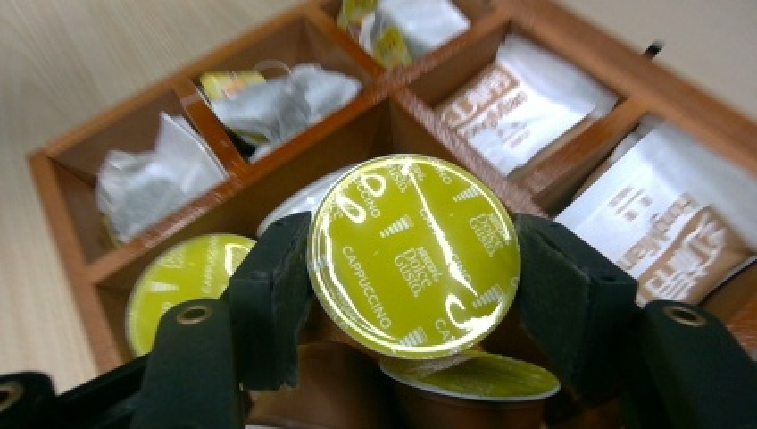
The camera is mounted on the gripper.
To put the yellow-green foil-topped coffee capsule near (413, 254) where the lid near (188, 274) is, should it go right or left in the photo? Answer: Left
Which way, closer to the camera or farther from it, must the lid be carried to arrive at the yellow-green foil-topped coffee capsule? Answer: Closer
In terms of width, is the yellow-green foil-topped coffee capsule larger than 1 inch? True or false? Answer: True
